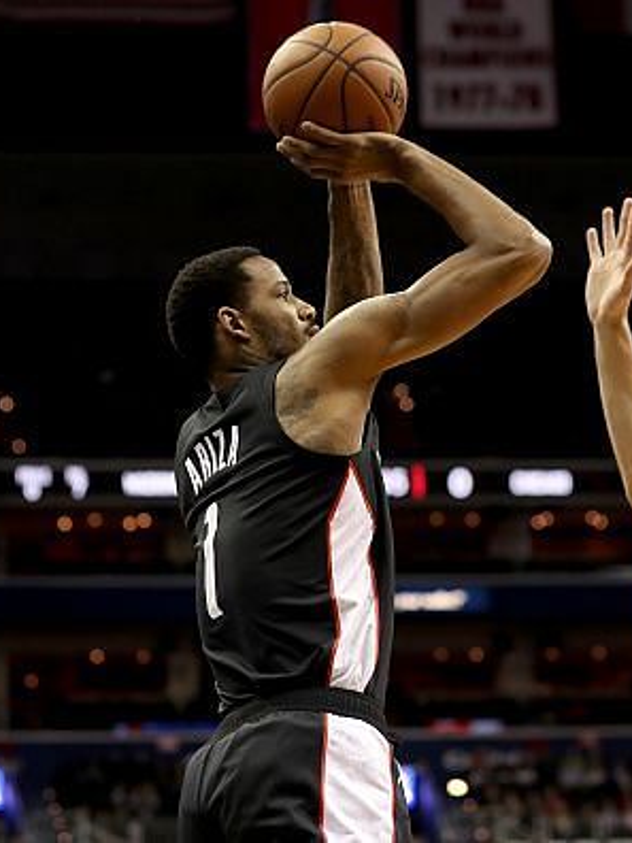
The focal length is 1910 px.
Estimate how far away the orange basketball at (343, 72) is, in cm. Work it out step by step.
Edges: (261, 82), (407, 82)
True size ~ 35.7 cm
Size in the image = 407 - 261 = 146 px
Depth = focal length * true size / size in the image = 1910 * 35.7 / 146 = 467.0 cm
